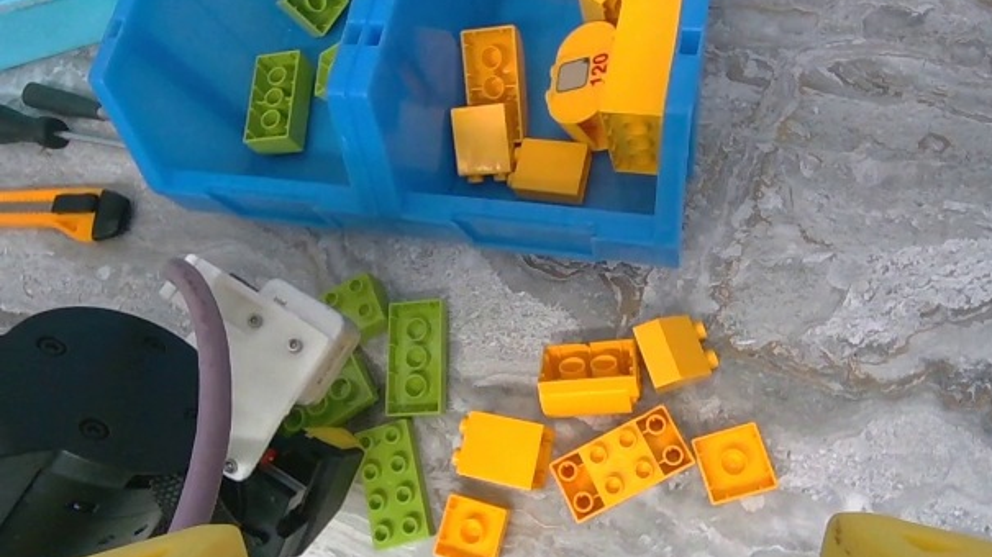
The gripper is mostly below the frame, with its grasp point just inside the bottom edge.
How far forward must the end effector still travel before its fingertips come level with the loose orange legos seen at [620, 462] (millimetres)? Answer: 176 mm
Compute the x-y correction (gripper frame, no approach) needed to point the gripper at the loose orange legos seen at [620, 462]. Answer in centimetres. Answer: right 4.4 cm and down 12.7 cm
